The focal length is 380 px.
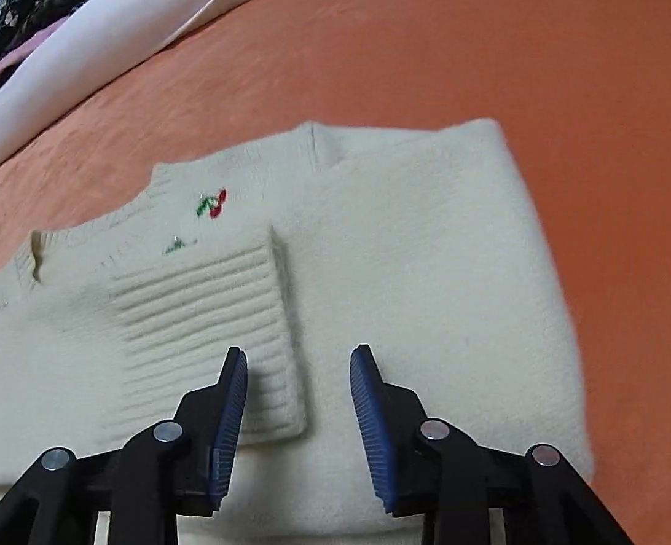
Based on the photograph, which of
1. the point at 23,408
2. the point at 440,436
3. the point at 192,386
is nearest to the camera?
the point at 440,436

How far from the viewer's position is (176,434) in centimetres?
7.4

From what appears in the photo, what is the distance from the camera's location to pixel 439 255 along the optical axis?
14.2 centimetres

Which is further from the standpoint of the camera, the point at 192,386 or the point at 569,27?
the point at 569,27

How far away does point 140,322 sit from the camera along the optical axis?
15.6 centimetres

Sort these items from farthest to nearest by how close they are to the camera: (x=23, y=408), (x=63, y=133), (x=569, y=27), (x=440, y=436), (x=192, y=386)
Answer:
(x=63, y=133) → (x=569, y=27) → (x=23, y=408) → (x=192, y=386) → (x=440, y=436)

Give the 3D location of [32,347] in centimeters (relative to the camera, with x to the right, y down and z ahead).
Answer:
(-18.0, 4.7, 17.2)

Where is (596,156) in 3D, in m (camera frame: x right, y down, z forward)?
(0.147, -0.062, 0.168)

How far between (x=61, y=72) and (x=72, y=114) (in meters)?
0.083

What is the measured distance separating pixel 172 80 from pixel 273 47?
0.469 feet

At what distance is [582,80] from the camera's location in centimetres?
20.4

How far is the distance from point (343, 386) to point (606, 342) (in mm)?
106

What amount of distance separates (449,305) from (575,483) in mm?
79

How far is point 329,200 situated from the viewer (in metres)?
0.170

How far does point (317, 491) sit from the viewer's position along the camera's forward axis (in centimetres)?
11.2

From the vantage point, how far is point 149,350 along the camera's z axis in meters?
0.149

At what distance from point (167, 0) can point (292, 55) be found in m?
0.357

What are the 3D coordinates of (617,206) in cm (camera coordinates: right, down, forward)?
(14.1, -3.2, 14.9)

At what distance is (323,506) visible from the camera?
0.109 m

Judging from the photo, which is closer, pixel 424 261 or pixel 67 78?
pixel 424 261

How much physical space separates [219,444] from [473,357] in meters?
0.084

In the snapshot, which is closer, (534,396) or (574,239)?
(534,396)

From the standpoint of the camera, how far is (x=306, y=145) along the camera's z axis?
199mm
